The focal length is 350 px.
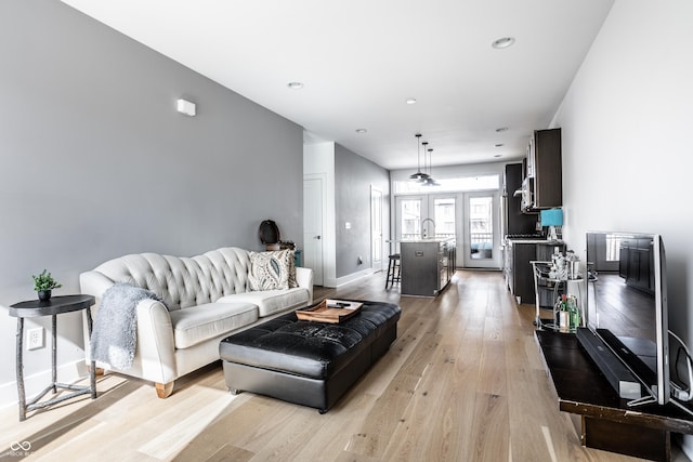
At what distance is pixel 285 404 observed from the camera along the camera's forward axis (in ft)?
7.14

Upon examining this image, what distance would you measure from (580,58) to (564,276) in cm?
213

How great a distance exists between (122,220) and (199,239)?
0.83m

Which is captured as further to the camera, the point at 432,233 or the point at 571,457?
the point at 432,233

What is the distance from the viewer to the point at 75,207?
2605mm

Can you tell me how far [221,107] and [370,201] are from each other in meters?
4.79

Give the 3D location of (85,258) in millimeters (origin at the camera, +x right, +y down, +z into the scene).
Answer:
(-2006, 208, 2658)

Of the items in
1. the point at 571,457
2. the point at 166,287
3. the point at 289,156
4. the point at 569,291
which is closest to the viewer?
the point at 571,457

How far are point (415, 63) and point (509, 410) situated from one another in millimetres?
3094

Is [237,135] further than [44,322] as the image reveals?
Yes

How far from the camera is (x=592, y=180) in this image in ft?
10.4

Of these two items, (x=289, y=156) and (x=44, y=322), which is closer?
(x=44, y=322)

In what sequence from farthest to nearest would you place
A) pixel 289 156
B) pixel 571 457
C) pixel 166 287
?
pixel 289 156 → pixel 166 287 → pixel 571 457

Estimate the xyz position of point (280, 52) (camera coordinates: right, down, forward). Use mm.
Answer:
(-611, -1666, 3230)

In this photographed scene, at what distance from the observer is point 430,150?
23.9ft

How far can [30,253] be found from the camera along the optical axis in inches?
93.0

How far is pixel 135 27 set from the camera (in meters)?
2.85

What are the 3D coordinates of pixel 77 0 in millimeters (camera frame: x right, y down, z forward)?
(-1964, -1684, 2529)

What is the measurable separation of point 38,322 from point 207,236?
159 cm

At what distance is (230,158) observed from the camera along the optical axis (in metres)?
4.07

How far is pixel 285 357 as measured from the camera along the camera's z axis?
81.6 inches

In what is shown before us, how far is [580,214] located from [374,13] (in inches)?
113

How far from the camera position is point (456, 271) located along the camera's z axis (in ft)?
28.4
